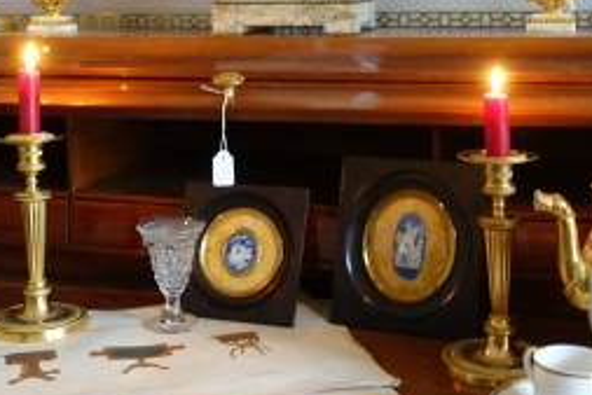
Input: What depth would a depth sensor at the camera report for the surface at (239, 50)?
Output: about 4.5 feet
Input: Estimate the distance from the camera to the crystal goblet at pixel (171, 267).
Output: about 4.1 feet
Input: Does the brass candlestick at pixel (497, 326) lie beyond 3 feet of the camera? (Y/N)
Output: Y
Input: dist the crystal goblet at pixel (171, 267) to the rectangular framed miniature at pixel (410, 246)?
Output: about 0.8 feet
